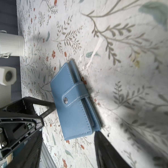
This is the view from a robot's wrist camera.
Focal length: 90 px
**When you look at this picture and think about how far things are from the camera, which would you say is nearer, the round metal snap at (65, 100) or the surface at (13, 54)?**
the round metal snap at (65, 100)

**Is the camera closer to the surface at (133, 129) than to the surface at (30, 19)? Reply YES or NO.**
YES

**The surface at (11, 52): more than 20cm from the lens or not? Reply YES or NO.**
YES

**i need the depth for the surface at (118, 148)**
11.1cm

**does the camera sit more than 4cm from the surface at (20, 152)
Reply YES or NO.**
YES

